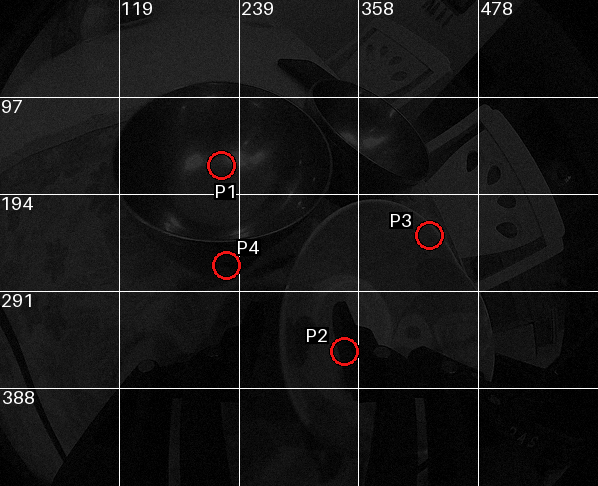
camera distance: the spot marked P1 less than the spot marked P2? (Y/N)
N.
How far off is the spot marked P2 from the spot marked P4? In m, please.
0.089 metres.
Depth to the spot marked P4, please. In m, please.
0.141 metres.
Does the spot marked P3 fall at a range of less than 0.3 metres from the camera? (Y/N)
Y.
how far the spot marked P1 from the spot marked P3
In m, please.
0.144 metres.
